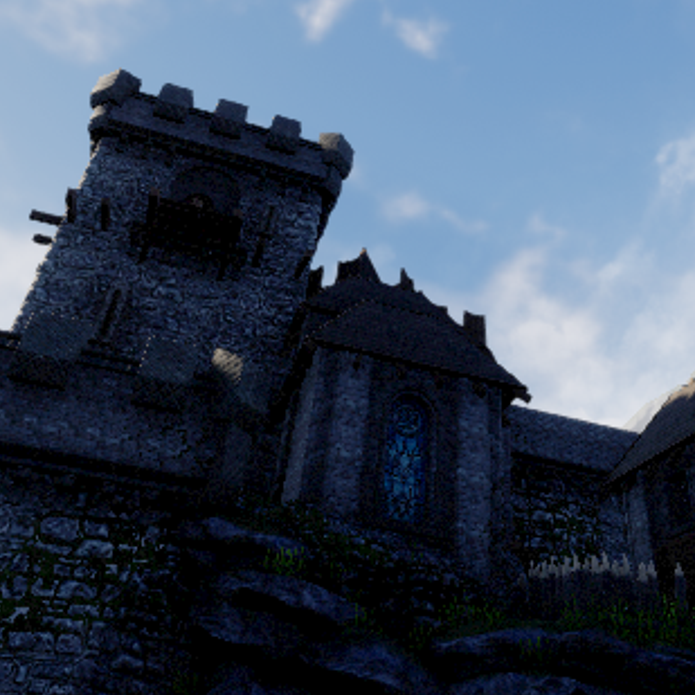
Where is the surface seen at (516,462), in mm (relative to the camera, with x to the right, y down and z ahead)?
(8399, 5403, 36213)

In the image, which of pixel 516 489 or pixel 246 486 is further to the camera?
pixel 516 489

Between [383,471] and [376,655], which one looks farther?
[383,471]

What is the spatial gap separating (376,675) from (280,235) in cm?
1880

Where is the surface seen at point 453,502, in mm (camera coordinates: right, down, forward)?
(3051, 4215, 21059)

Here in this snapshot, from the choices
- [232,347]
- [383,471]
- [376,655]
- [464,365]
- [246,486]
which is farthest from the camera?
[232,347]

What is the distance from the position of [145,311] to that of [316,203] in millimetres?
9141

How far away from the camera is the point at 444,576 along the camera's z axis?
772 inches

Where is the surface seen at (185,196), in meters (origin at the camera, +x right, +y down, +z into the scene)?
(-6.82, -6.54, 30.44)

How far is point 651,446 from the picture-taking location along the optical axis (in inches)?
981

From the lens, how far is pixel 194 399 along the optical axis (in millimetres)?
20103

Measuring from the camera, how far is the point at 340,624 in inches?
688

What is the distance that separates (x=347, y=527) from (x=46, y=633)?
711cm

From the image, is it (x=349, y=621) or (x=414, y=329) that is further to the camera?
(x=414, y=329)

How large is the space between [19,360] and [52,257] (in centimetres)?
972

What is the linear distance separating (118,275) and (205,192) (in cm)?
557

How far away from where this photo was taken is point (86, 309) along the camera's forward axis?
2689 cm

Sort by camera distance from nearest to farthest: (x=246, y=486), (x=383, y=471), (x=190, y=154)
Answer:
(x=383, y=471) < (x=246, y=486) < (x=190, y=154)

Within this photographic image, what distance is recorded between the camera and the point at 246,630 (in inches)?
671

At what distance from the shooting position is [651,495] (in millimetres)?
24530

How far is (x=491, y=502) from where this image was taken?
21344mm

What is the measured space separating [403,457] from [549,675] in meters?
8.14

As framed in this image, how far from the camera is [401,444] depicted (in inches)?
859
